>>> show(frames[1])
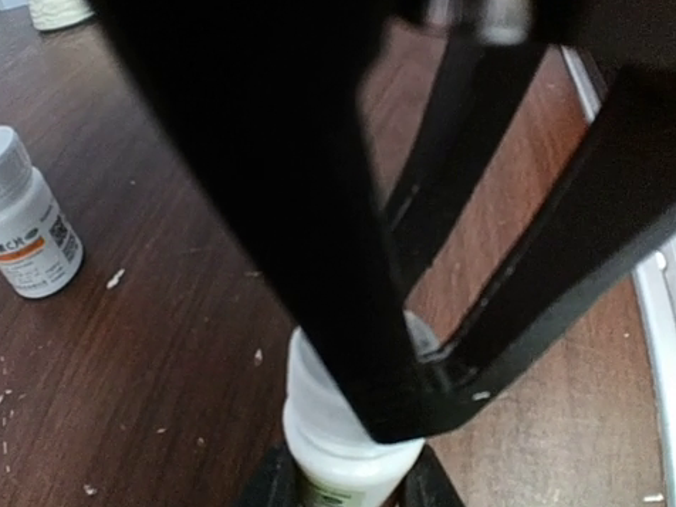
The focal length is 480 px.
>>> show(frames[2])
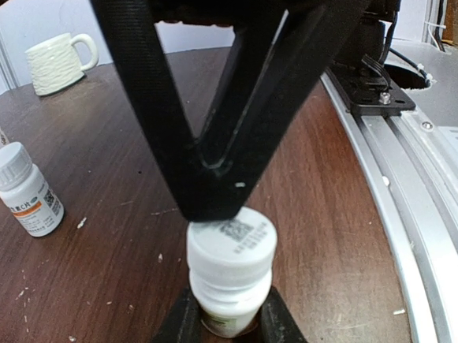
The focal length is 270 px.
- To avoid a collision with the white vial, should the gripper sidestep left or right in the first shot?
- right
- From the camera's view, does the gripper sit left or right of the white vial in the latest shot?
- right
